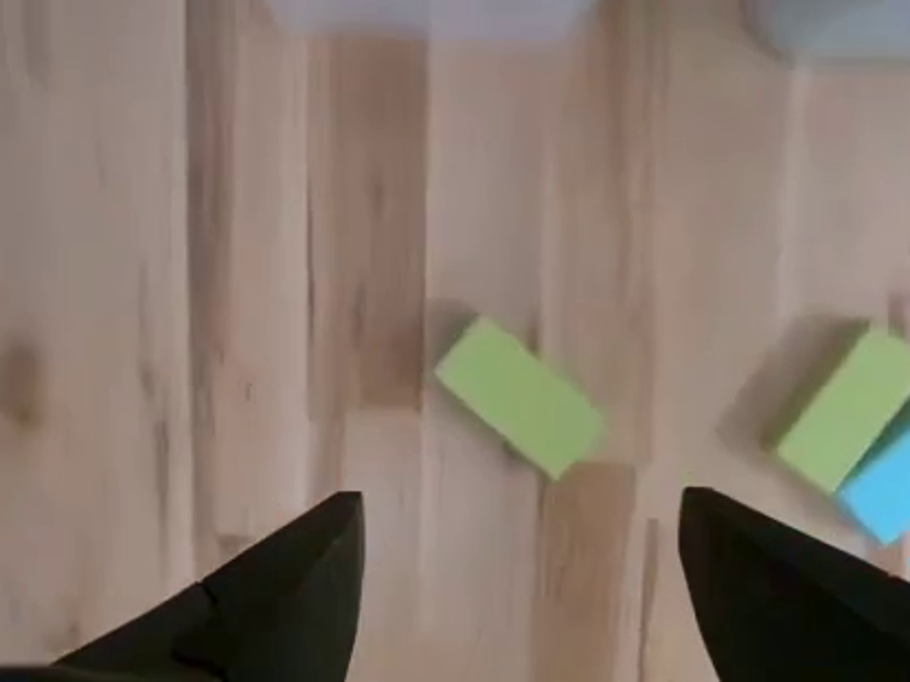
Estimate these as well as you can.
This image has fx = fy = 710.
(1) How far ahead of the fingertips is the green block seen at (516, 395), measured along the gripper's pointing direction?
[a] 50.8 cm
[b] 14.8 cm
[c] 27.4 cm
Solution: b
(2) Gripper aimed at the green block seen at (516, 395), within 1.6 cm?
[a] Yes
[b] No
Solution: b
